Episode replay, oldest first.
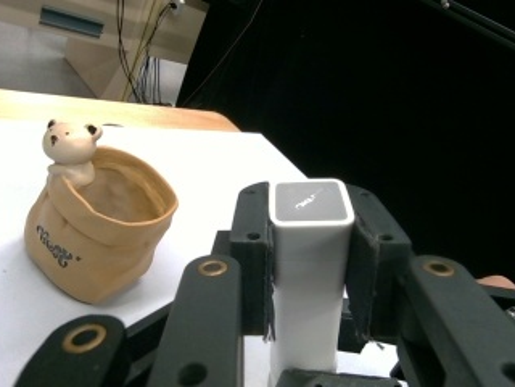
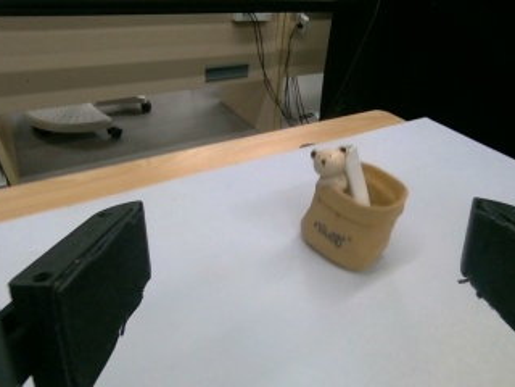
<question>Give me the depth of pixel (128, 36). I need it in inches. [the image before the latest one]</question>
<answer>55.6 inches</answer>
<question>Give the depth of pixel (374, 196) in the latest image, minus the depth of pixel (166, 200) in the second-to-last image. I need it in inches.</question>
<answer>3.6 inches</answer>
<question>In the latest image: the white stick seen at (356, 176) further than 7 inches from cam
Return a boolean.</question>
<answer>true</answer>
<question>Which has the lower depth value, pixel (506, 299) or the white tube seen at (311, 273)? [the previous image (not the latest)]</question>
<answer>the white tube seen at (311, 273)</answer>
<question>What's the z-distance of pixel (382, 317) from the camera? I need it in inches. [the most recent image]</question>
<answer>11.1 inches</answer>
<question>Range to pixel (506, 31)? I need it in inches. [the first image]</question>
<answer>35.7 inches</answer>
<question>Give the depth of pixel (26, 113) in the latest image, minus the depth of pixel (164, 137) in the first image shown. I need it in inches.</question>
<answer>48.4 inches</answer>
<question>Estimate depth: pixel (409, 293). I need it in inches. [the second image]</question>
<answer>11.9 inches</answer>
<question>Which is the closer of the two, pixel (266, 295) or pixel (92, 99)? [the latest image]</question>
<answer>pixel (266, 295)</answer>
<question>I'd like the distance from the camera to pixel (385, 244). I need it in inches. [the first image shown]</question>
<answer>2.9 inches</answer>
